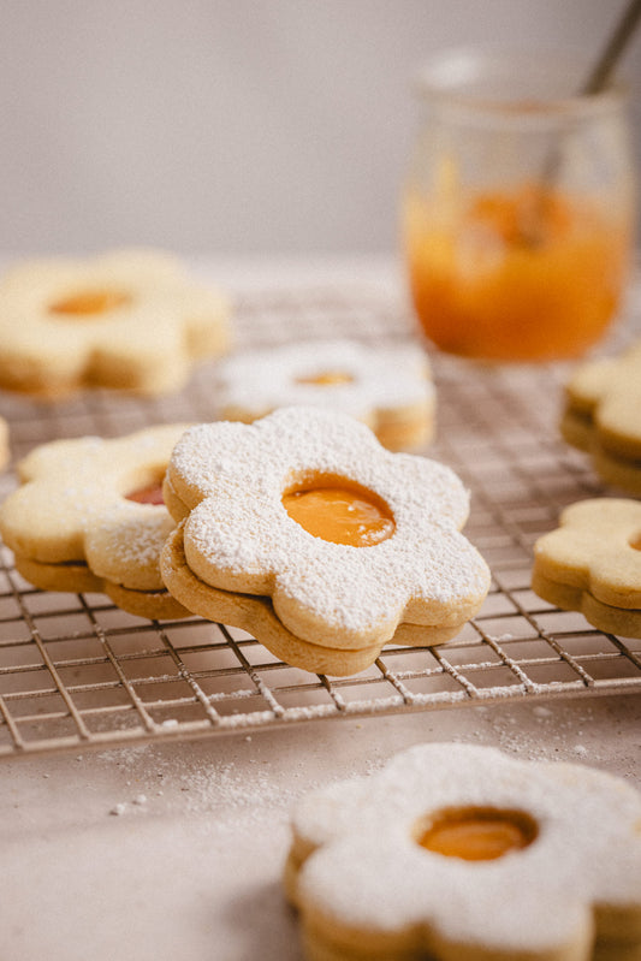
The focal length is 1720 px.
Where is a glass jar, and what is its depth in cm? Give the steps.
Position in the image: (516, 207)
Opposite edges: (514, 55), (521, 359)
Size in the image = √((521 − 514)² + (359 − 55)²) = 304 px
Actual size ≈ 8.4 cm
Distance = focal length × actual size ÷ size in the image = 1720 × 8.4 ÷ 304 = 47.5 cm
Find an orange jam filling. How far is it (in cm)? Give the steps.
Position in the image: (515, 271)
Opposite edges: (409, 266), (623, 278)
Size in the image = √((623 − 409)² + (278 − 266)²) = 214 px
Actual size ≈ 5.9 cm
Distance = focal length × actual size ÷ size in the image = 1720 × 5.9 ÷ 214 = 47.4 cm
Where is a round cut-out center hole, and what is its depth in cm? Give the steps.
Position in the image: (478, 832)
Opposite edges: (417, 837), (536, 830)
Size in the image = √((536 − 417)² + (837 − 830)²) = 119 px
Actual size ≈ 2.2 cm
Distance = focal length × actual size ÷ size in the image = 1720 × 2.2 ÷ 119 = 31.8 cm
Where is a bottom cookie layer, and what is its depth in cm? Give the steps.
Position in the image: (271, 624)
Opposite edges: (162, 579), (444, 641)
Size in the image = √((444 − 162)² + (641 − 579)²) = 289 px
Actual size ≈ 5.8 cm
Distance = focal length × actual size ÷ size in the image = 1720 × 5.8 ÷ 289 = 34.5 cm
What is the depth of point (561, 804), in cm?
31.4
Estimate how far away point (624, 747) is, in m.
0.358
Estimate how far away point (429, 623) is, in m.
0.348
